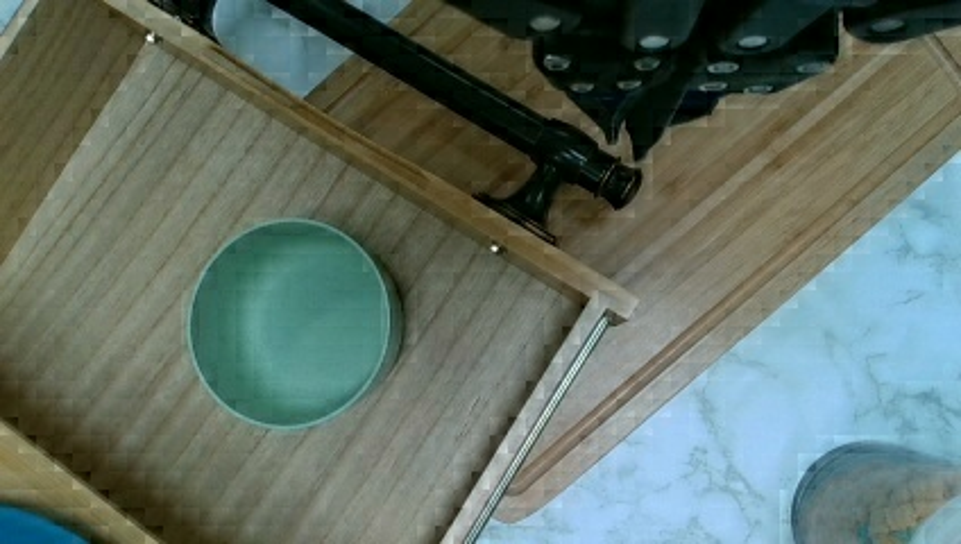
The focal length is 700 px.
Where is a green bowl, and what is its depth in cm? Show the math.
Location: (293, 325)
Edges: (234, 238), (346, 406)
Span in pixels = sqrt((346 - 234)^2 + (406 - 238)^2) = 202 px
Real span: about 11.6 cm
Distance from the camera = focal length * real span / span in pixels = 700 * 11.6 / 202 = 40.2 cm
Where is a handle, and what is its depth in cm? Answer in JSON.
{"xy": [454, 87], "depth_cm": 37.8}
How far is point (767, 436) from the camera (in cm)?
40.9
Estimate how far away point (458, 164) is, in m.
0.441
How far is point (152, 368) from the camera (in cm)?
44.2
